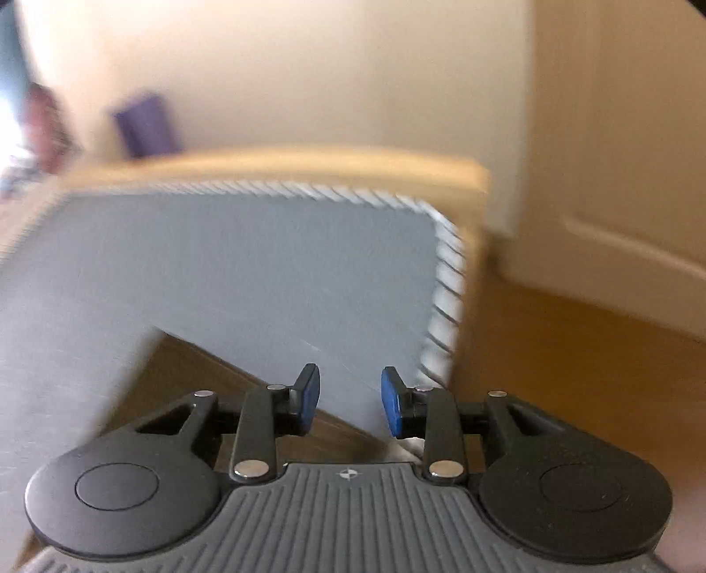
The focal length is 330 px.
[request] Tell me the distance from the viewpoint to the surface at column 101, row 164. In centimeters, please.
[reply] 110.0
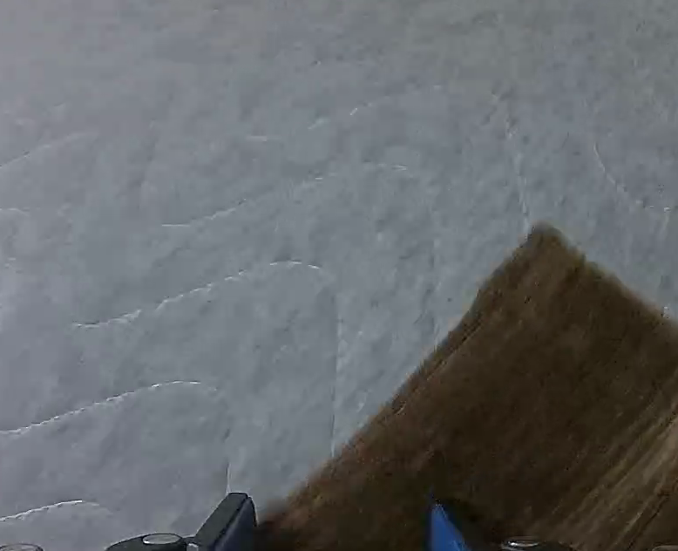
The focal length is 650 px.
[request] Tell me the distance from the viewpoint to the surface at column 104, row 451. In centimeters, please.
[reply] 18.1
